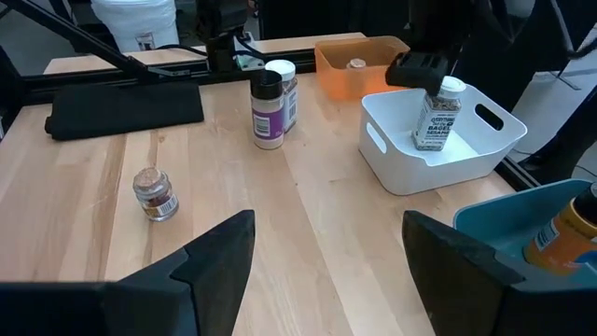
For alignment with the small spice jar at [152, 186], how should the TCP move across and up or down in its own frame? 176 millimetres left, then 79 millimetres down
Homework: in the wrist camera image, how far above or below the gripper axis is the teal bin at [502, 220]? 118 millimetres down
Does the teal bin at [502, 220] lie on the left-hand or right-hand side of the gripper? right
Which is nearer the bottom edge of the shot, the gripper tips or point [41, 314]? point [41, 314]
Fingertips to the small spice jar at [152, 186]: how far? approx. 285 millimetres
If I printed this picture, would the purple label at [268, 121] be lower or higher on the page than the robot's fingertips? higher
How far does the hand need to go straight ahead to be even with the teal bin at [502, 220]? approx. 202 millimetres
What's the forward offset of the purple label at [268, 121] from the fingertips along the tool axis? approx. 336 millimetres
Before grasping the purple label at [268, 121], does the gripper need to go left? yes
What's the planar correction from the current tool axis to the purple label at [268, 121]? 59 millimetres left, then 33 millimetres down
